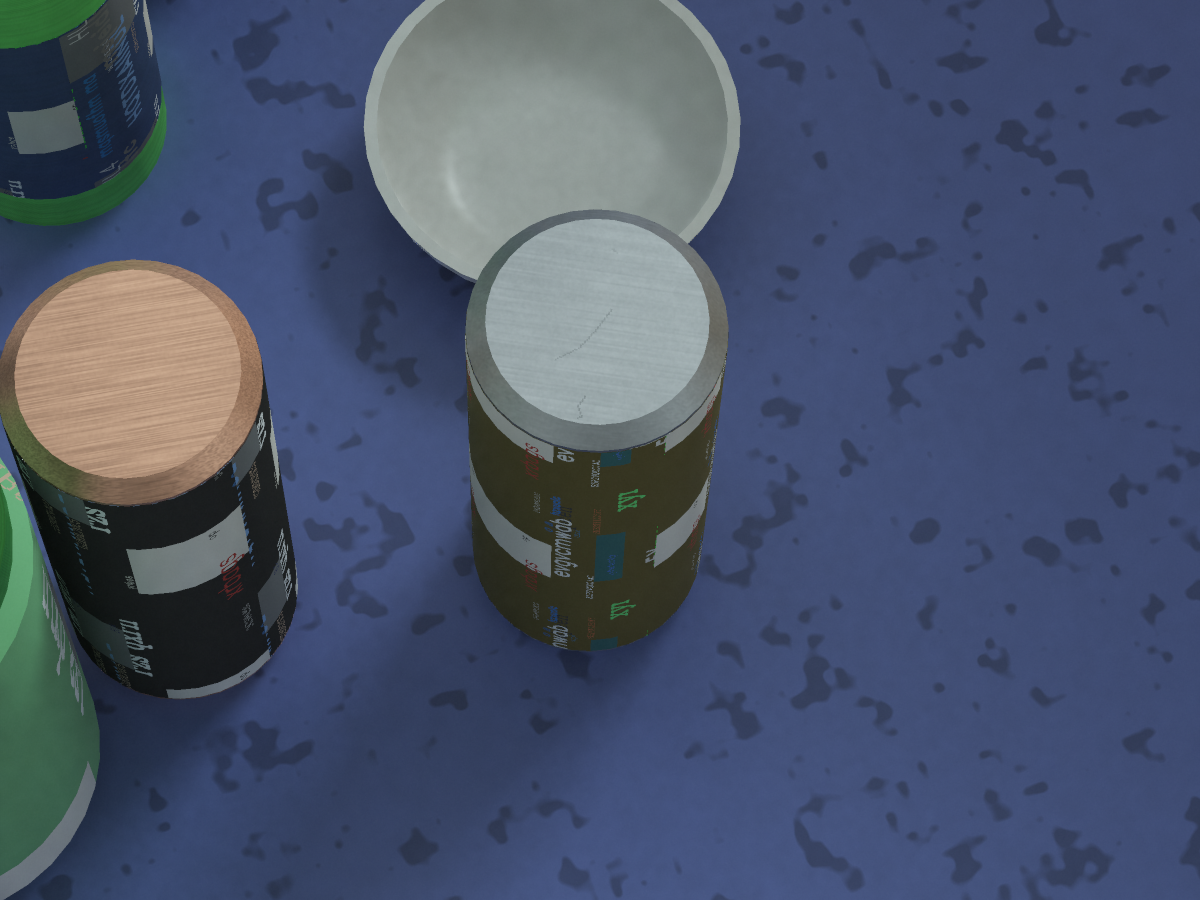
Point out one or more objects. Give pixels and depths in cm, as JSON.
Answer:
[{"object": "bowl", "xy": [547, 120], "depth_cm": 91.5}]

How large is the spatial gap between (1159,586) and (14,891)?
0.272 metres

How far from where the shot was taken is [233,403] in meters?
0.746

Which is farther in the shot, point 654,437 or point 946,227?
point 946,227

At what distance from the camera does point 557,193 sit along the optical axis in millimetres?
908

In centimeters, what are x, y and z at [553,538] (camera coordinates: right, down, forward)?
(-1.0, 1.9, 79.8)

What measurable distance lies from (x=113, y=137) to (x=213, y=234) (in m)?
0.041

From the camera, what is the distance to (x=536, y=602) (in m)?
0.841

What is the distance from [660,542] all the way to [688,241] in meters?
0.097

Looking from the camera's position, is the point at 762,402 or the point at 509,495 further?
the point at 762,402

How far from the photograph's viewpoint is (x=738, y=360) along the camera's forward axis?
35.31 inches

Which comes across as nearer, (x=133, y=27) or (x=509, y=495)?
(x=509, y=495)

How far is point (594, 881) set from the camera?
849 millimetres

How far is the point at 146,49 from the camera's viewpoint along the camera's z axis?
0.871 meters

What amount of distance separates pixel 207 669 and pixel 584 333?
0.143m

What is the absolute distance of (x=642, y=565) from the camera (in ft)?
2.683

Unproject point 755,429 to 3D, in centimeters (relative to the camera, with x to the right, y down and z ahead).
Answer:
(3.7, -0.5, 89.1)

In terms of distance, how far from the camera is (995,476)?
2.911 feet
